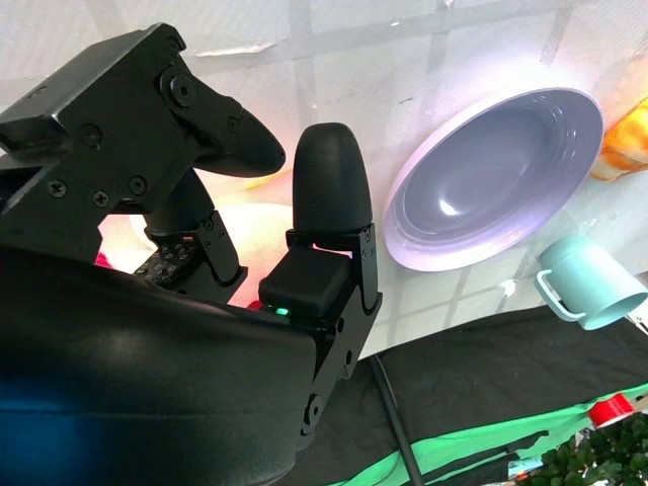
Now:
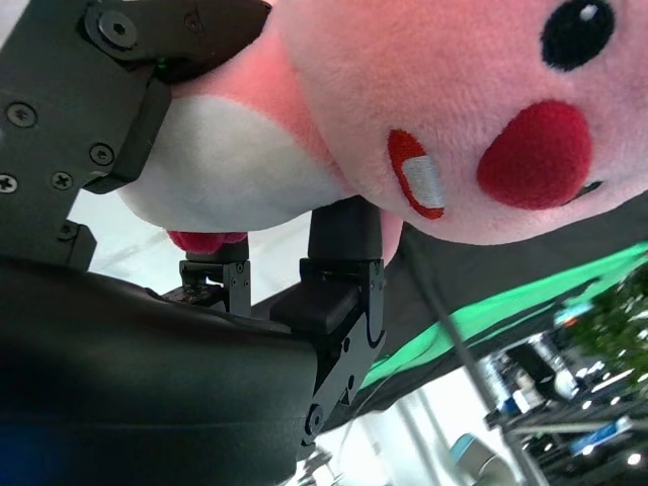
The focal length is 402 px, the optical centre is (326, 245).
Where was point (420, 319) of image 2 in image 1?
[384, 445]
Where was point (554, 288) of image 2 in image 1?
[506, 434]
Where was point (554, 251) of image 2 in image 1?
[507, 399]
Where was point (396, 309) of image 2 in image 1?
[363, 432]
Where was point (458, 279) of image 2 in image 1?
[422, 412]
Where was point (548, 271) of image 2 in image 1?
[501, 417]
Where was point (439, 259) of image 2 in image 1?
[407, 390]
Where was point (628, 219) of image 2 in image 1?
[570, 380]
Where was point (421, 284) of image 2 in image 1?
[389, 410]
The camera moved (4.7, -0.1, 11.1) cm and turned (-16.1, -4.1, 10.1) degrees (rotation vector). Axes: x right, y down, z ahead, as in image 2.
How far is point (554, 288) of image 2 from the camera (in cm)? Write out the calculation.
Match in image 1: (506, 434)
Lens distortion: small
Without the rotation = (506, 434) rotated by (16.1, 4.1, -10.1) degrees = (546, 280)
Parallax in x = 546 - 554 = -8 px, too small to triangulate
Depth ≈ 78.0 cm
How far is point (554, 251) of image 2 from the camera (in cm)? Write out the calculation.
Match in image 1: (507, 399)
Lens distortion: small
Without the rotation = (507, 399) rotated by (16.1, 4.1, -10.1) degrees = (546, 248)
Parallax in x = 546 - 554 = -8 px, too small to triangulate
Depth ≈ 74.0 cm
